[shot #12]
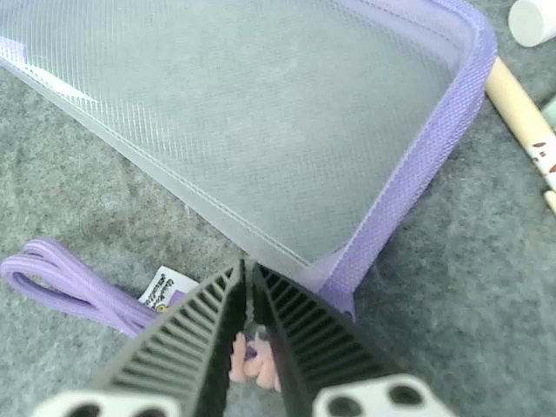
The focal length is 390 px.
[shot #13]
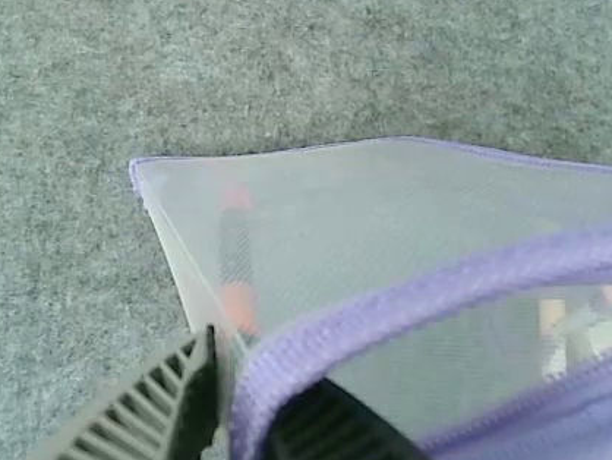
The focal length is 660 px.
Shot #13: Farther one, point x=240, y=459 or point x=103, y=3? The more distant is point x=103, y=3.
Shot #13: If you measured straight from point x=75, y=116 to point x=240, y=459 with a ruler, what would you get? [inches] It's about 8.2 inches.
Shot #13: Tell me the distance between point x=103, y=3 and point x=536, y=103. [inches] roughly 7.8 inches
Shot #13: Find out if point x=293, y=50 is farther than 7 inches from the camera yes
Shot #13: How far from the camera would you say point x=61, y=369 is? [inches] Estimated at 10.3 inches.
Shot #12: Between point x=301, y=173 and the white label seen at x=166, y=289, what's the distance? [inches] Best guess: 2.5 inches.
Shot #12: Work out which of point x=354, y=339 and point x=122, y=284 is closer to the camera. Point x=354, y=339, by the look of it.
